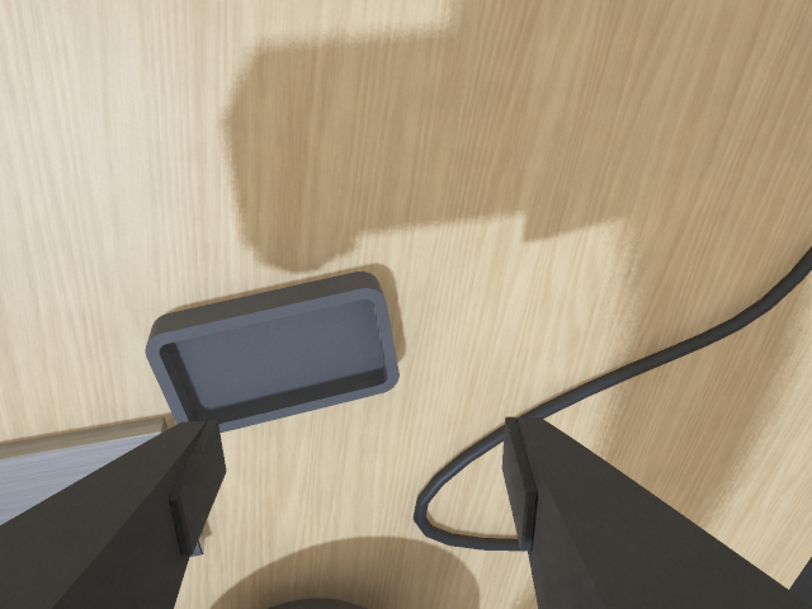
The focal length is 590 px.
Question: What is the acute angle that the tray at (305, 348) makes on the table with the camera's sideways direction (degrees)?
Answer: 8

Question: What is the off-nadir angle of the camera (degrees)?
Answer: 32

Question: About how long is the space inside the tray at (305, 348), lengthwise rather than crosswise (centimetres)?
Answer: 6.7

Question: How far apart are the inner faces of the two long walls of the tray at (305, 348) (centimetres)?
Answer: 3.5

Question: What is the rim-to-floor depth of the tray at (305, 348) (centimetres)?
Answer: 0.8

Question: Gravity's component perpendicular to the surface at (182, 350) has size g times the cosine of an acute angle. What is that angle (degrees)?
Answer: 0

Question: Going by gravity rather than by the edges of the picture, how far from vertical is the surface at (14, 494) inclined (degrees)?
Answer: 90

